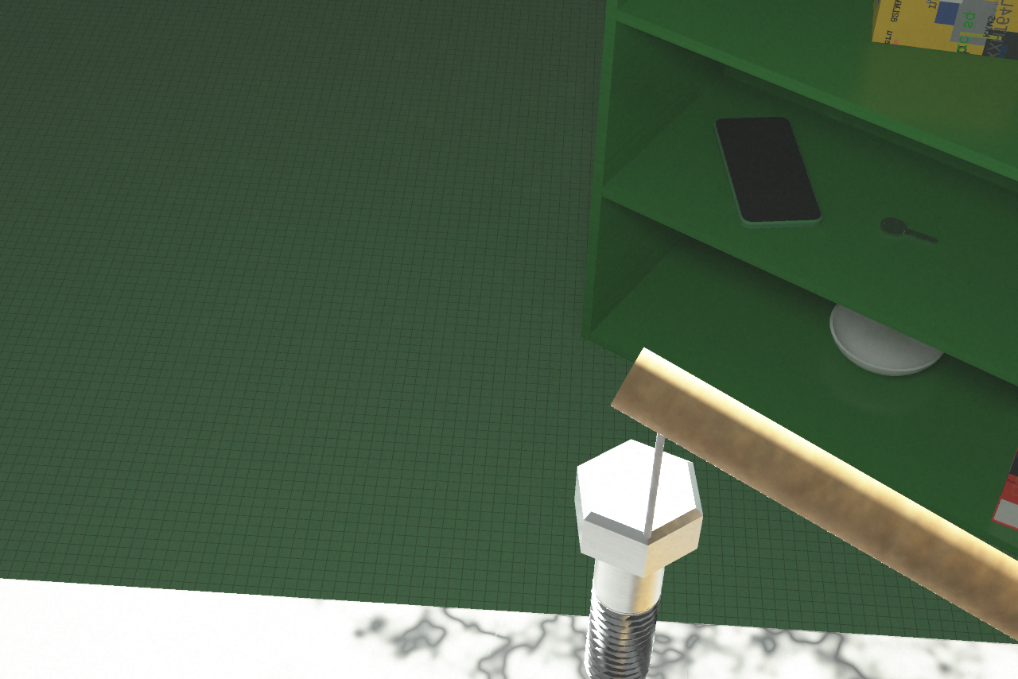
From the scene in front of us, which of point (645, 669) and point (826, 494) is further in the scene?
point (645, 669)

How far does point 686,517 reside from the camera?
0.312 meters

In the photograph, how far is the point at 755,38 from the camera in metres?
1.220

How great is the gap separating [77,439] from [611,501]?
1.179 metres

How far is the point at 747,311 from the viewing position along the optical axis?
1.538 m

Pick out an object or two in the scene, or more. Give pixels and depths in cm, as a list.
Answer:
- bolt (628,552): 31.2 cm

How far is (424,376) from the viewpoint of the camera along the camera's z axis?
1.478 meters

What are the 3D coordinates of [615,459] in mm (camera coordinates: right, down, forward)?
(23, 25, 322)

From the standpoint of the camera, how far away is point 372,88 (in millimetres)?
1815

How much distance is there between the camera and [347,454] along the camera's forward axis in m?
1.405

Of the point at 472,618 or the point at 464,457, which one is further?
the point at 464,457

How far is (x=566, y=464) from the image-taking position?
1402 mm

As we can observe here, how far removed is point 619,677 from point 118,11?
172.5 cm

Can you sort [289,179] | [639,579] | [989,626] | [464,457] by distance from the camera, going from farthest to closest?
1. [289,179]
2. [464,457]
3. [989,626]
4. [639,579]

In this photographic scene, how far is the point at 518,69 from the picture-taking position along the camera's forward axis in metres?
1.849

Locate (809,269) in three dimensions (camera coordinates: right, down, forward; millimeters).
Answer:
(259, -61, 1305)
